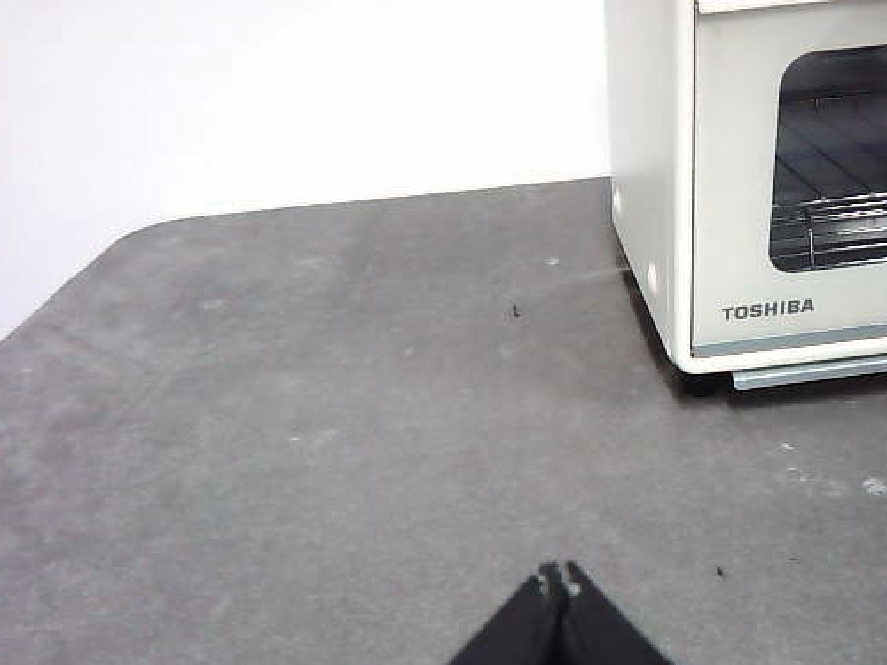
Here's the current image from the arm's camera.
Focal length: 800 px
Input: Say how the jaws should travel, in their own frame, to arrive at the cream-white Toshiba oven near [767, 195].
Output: right: 0.085 metres, up: 0.044 metres, forward: 0.239 metres
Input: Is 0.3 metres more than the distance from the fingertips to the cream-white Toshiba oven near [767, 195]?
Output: yes
